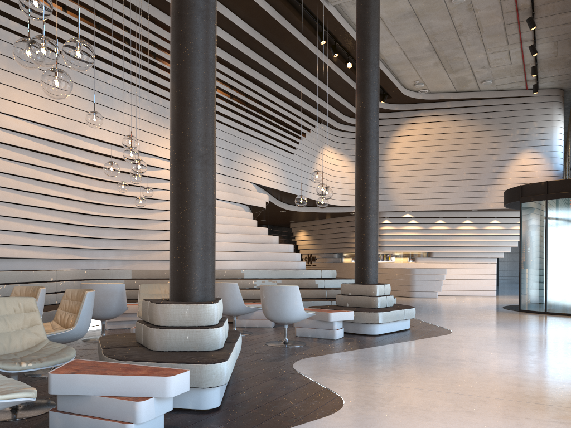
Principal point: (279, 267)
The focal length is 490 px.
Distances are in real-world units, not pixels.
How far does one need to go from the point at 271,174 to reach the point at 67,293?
775cm

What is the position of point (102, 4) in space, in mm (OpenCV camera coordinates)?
(-2750, -4090, 7642)

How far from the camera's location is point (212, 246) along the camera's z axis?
4.00m

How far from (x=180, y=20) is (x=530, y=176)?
13.3m

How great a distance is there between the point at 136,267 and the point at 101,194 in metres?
1.51

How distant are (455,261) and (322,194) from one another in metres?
11.0

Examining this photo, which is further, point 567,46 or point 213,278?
point 567,46

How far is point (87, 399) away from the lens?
287 cm

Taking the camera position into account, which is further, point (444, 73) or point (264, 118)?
point (444, 73)

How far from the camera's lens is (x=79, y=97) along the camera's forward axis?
710cm

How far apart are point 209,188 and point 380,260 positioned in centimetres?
1347

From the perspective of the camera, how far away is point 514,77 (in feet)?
43.8

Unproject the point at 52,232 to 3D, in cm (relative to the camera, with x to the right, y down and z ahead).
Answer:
(-336, -51, 728)

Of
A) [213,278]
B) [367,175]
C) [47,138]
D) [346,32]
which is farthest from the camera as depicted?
[346,32]

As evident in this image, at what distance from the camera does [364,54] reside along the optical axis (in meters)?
7.76

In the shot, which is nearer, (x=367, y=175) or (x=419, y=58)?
(x=367, y=175)

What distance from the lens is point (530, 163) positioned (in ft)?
47.1

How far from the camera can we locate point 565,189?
9.99m

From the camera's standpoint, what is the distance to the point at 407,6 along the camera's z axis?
9737 millimetres

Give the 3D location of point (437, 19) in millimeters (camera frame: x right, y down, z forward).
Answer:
(3284, -5167, 10239)

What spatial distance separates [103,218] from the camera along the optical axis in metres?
8.22

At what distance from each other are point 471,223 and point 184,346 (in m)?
13.9

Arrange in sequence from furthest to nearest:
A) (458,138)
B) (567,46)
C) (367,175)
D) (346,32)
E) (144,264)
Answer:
(458,138) > (567,46) > (346,32) > (144,264) > (367,175)
